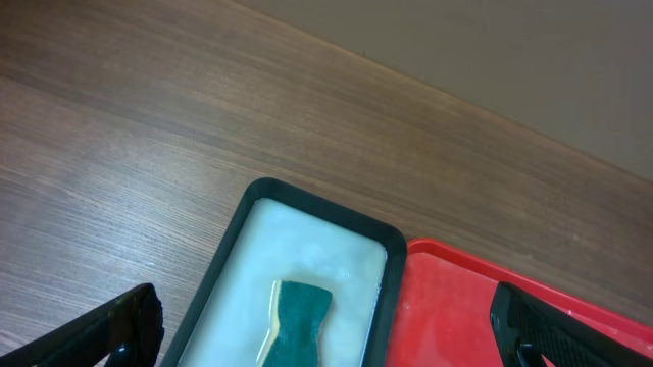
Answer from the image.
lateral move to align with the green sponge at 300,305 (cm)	2.6 to the left
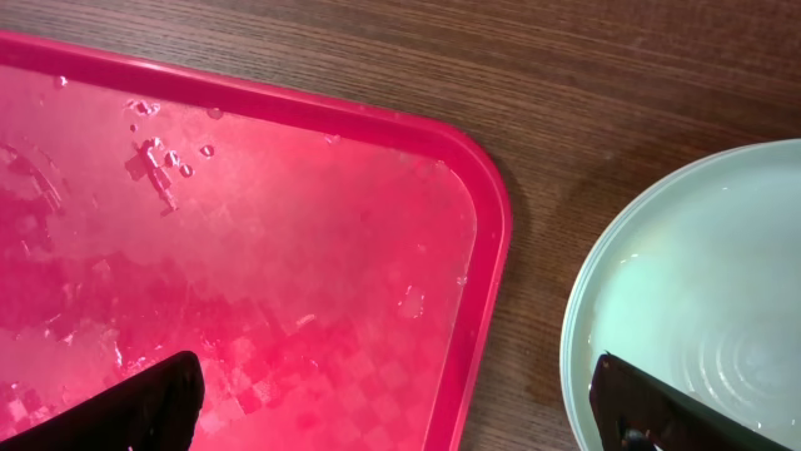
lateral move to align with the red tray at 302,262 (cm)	4.9 to the left
